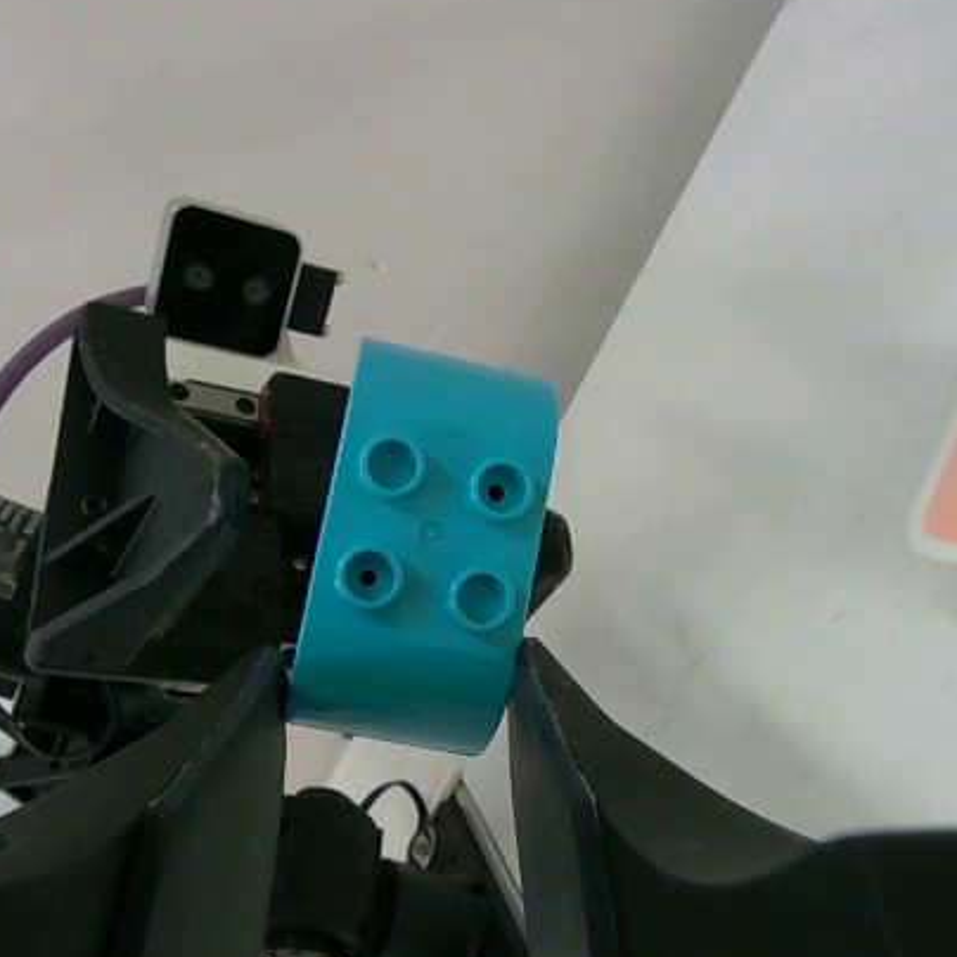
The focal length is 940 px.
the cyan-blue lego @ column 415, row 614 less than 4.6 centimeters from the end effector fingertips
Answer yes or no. yes
